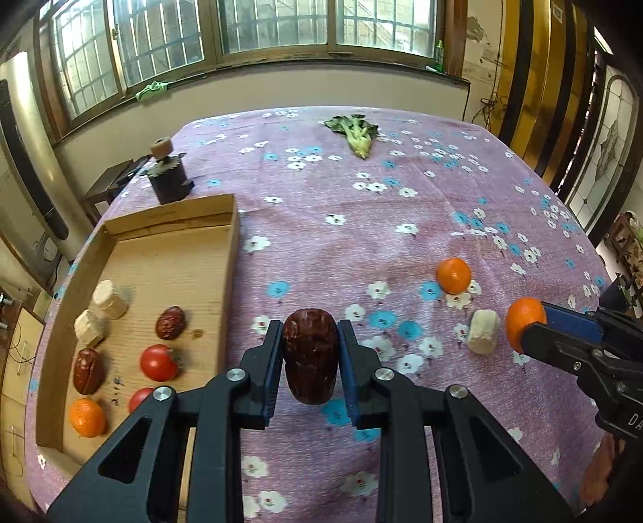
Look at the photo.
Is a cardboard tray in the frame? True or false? true
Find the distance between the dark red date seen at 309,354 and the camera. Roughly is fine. 10 centimeters
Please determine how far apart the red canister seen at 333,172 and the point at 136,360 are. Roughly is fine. I can't spot any red canister.
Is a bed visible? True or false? false
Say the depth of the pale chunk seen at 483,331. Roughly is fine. 15 centimeters
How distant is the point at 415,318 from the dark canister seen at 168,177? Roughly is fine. 34 centimeters
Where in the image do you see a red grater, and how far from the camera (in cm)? There isn't a red grater in this view.
